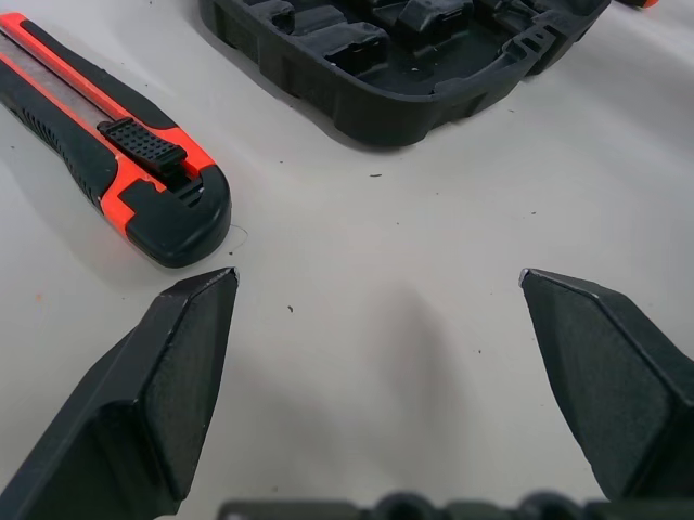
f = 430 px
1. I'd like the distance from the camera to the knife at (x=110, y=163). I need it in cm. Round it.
I'd say 12 cm.
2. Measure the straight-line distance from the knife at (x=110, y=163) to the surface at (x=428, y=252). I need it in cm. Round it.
Roughly 10 cm.
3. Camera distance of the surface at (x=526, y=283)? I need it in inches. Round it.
I'd estimate 4 in.
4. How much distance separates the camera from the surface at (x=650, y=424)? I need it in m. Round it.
Close to 0.06 m.
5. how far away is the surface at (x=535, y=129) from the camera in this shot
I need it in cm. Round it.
I'd estimate 19 cm.
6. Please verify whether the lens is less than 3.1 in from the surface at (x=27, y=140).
no
